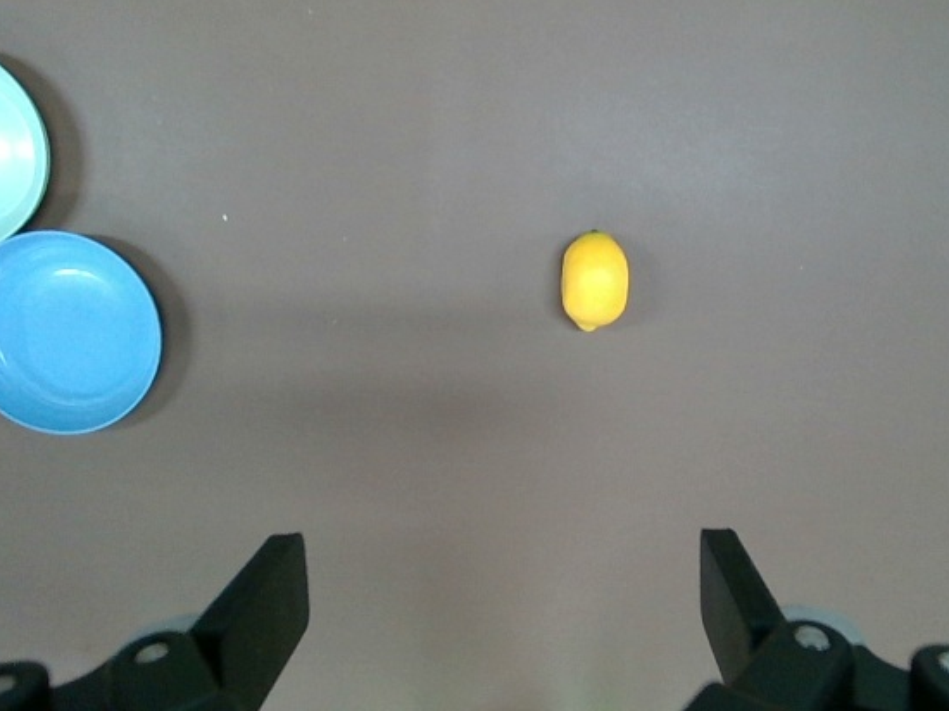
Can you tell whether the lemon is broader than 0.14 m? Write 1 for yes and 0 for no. 0
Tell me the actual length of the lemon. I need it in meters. 0.088
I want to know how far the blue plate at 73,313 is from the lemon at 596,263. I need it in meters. 0.513
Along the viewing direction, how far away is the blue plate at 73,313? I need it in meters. 0.648
